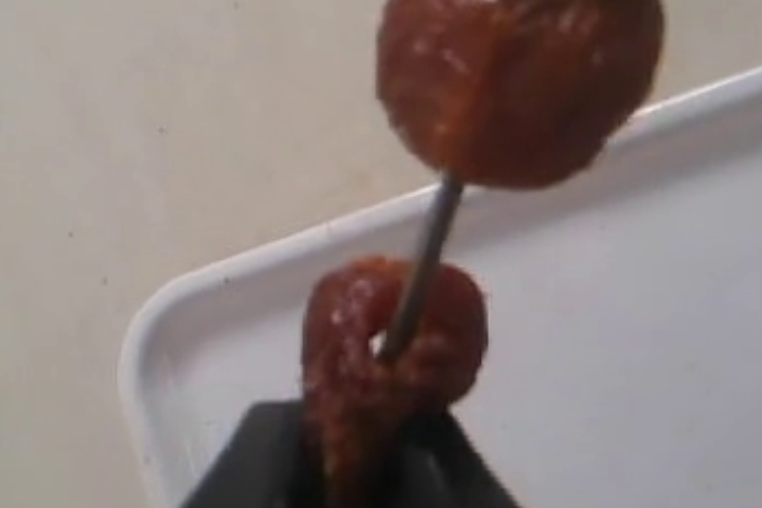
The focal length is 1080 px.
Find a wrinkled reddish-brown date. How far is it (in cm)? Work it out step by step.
Pixel: (358, 396)
Edges: (305, 400), (456, 400)
Size in pixels = 456 − 305 = 151 px
Physical size ≈ 1.6 cm
Distance from the camera = focal length × physical size ÷ size in pixels = 1080 × 1.6 ÷ 151 = 11.4 cm
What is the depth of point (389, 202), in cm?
29.8
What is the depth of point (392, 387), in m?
0.112
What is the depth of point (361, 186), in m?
0.305
